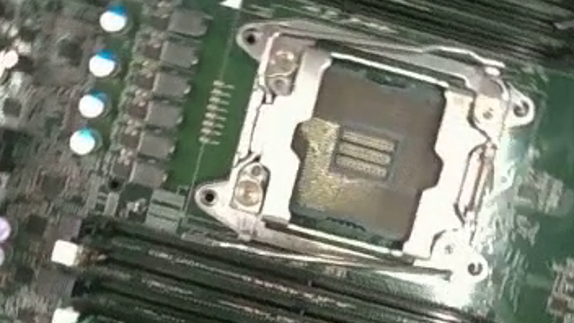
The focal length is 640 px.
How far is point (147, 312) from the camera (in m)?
0.225
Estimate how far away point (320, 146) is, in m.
0.217
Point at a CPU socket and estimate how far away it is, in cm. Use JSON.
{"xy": [372, 136], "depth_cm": 21.7}
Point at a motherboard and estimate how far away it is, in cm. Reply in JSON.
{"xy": [331, 141], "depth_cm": 21.7}
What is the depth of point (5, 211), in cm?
22.4
